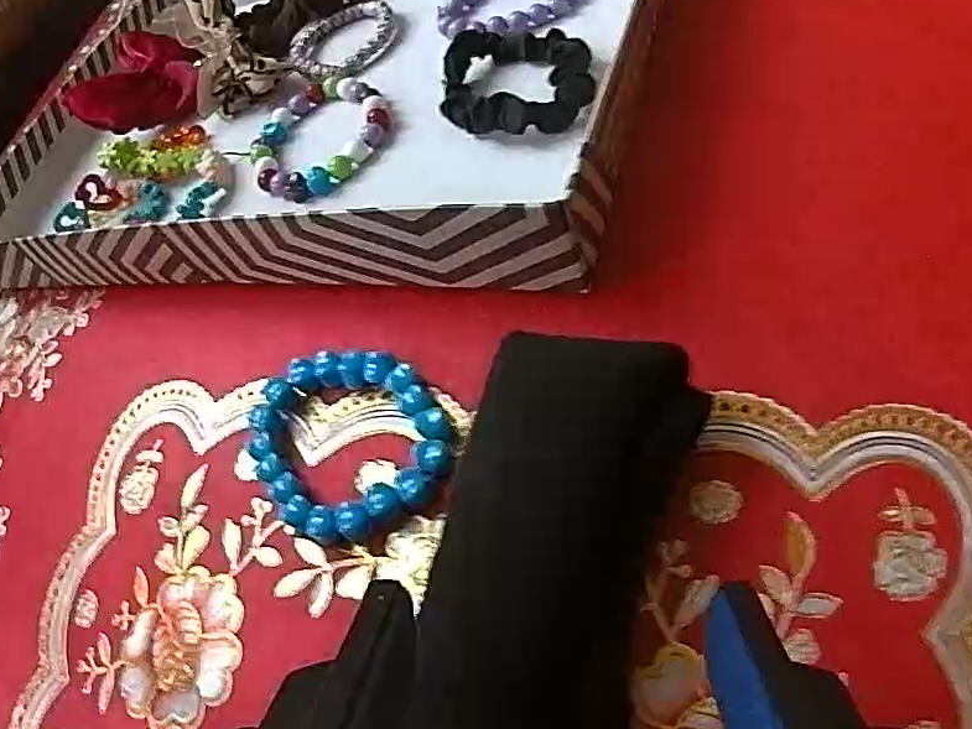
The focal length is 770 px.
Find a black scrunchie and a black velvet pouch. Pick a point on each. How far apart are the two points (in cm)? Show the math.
Black scrunchie: at (482, 114), depth ≈ 25.0 cm
Black velvet pouch: at (578, 444), depth ≈ 16.3 cm
Offset across the image ≈ 11.4 cm
Depth offset = 25.0 − 16.3 = 8.7 cm
Straight-line distance = √(offset across the image² + depth offset²) = √(11.4² + 8.7²) = 14.3 cm
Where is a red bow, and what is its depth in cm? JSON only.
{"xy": [152, 92], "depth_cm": 33.3}
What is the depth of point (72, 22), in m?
0.582
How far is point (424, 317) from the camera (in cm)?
22.8
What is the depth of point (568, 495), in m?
0.157
